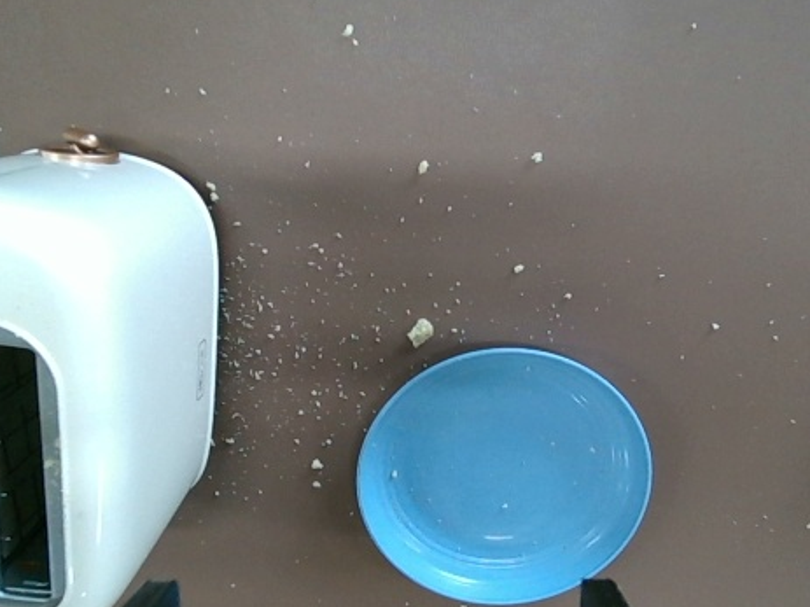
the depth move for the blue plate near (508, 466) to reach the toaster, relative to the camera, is closer
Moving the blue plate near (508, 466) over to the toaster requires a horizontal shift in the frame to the left.
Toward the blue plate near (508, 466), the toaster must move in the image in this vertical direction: down.
